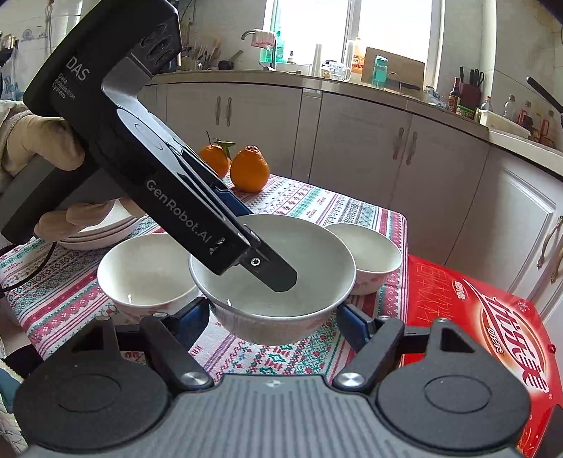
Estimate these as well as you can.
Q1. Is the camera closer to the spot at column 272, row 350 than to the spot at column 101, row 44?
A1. nope

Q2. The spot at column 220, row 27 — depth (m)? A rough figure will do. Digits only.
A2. 1.38

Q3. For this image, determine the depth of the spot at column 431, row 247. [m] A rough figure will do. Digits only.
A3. 1.11

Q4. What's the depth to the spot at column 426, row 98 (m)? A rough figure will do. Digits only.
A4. 1.18

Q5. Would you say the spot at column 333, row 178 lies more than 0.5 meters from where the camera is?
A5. yep

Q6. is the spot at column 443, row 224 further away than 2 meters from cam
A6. nope

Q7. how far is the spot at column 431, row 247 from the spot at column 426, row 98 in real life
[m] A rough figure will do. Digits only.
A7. 0.82

